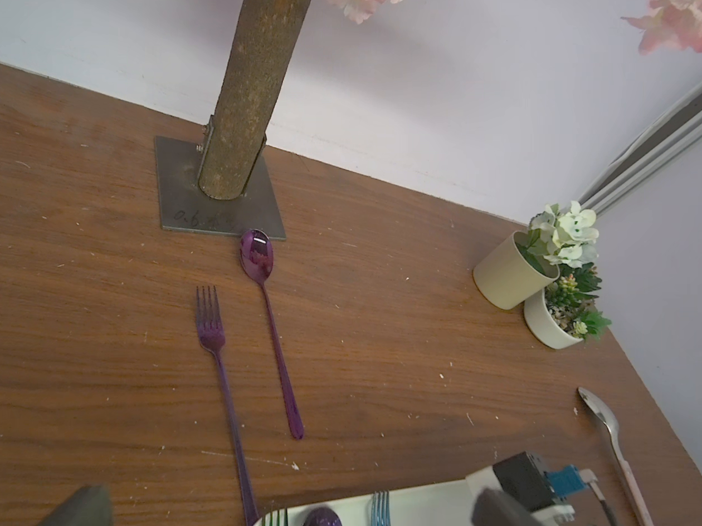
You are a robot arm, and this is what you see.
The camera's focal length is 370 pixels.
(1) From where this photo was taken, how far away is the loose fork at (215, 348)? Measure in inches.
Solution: The camera sees the loose fork at (215, 348) at a depth of 13.3 in.
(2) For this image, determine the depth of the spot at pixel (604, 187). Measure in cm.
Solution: The estimated depth of the spot at pixel (604, 187) from the camera is 89.9 cm.
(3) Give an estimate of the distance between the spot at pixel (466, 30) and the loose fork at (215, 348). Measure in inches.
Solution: Measured point to point, the spot at pixel (466, 30) and the loose fork at (215, 348) are 21.0 in apart.
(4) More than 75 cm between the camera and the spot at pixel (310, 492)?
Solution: No.
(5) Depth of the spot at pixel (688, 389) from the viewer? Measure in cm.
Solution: The z-distance from the camera to the spot at pixel (688, 389) is 74.2 cm.
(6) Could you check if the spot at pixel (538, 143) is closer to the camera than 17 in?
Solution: No.
